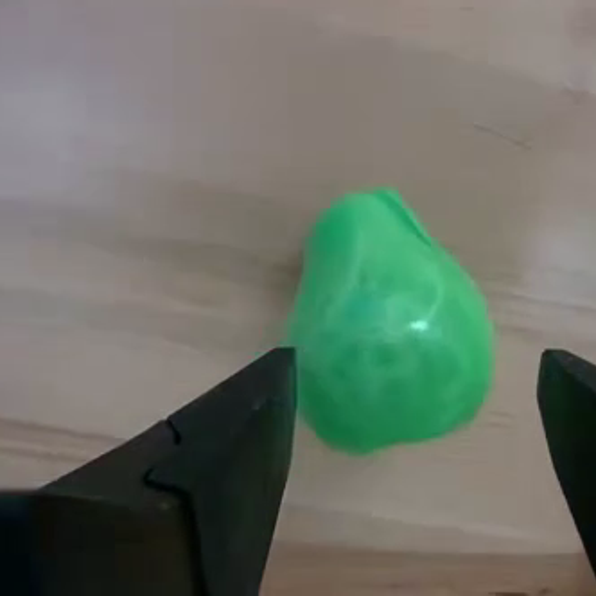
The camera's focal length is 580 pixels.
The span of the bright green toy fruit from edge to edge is 1.7 inches.
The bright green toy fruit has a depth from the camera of 4.5 inches.
